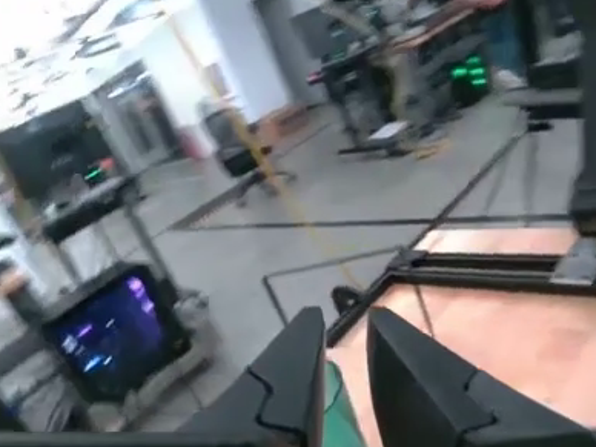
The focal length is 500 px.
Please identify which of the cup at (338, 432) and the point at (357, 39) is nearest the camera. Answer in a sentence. Between the cup at (338, 432) and the point at (357, 39), the lens is nearest to the cup at (338, 432).
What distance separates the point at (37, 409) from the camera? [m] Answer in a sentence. In camera coordinates, the point at (37, 409) has a depth of 2.53 m.
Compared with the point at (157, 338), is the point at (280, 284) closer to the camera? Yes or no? No.
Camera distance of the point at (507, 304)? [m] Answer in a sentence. Relative to the camera, the point at (507, 304) sits at a depth of 0.73 m.
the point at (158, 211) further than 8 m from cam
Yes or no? No.
